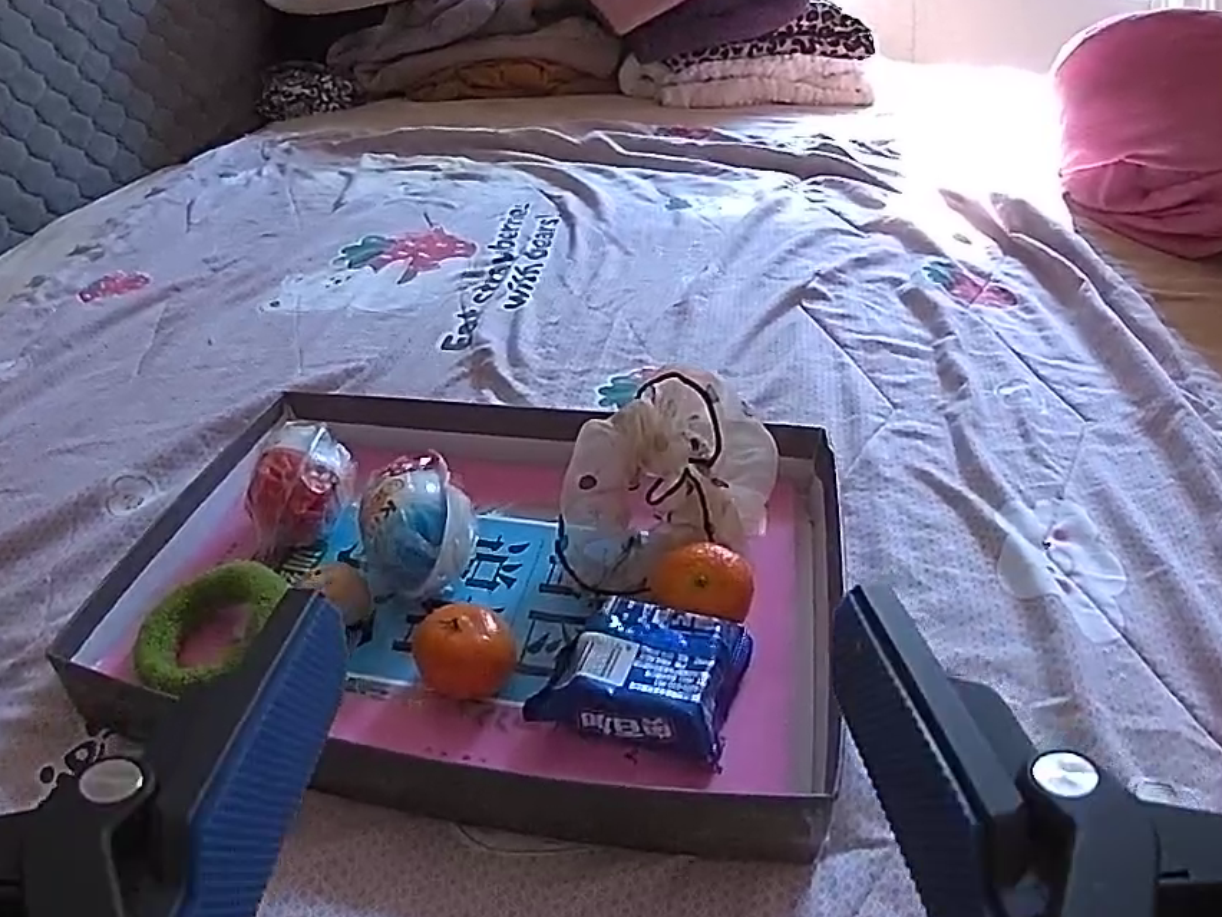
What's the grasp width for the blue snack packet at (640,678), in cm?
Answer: 6.4cm
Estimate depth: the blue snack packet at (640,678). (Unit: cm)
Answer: 29.6cm
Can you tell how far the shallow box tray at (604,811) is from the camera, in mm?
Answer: 255mm
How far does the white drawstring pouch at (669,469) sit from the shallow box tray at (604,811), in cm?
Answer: 16.2cm
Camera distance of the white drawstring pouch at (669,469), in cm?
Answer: 38.2cm
